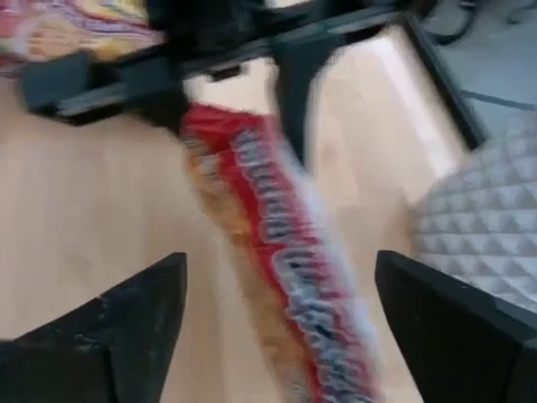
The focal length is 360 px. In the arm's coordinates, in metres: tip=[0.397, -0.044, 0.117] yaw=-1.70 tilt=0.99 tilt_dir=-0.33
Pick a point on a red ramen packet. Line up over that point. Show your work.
Red ramen packet: pixel (278, 258)
Spot straight below the gripper: (274, 272)
Error right in the image ≈ 0.000 m
Error up in the image ≈ 0.004 m
Image right, in the arm's axes = (cos(yaw), sin(yaw)) = (cos(-1.70), sin(-1.70)) = (-0.129, -0.992)
Image up, in the arm's axes = (-sin(yaw), cos(yaw)) = (0.992, -0.129)
Move = error right · image right + error up · image up = 0.000 · (-0.129, -0.992) + 0.004 · (0.992, -0.129) = (0.004, -0.001) m
Target = tip + move = (0.397, -0.044) + (0.004, -0.001) = (0.401, -0.045) m
Distance to move = √(0.004² + (-0.001)²) = 0.004 m
Lined up before moving (within 0.02 m)? 0.004 < 0.02, so yes
